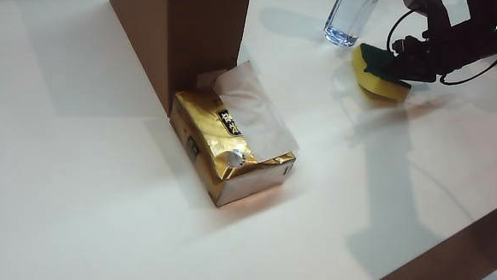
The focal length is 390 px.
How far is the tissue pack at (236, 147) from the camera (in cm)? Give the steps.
Physical span ≈ 13.8 cm
Edge pixels: (205, 89), (260, 190)
Span in the image = √((260 − 205)² + (190 − 89)²) = 115 px
Depth = focal length × physical span / span in the image = 390 × 13.8 / 115 = 46.8 cm
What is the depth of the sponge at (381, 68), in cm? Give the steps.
Physical span ≈ 6.9 cm
Edge pixels: (374, 93), (387, 51)
Span in the image = √((387 − 374)² + (93 − 51)²) = 44 px
Depth = focal length × physical span / span in the image = 390 × 6.9 / 44 = 61.2 cm
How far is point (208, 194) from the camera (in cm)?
47.1
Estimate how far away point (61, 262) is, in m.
0.393
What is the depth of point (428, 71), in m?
0.577
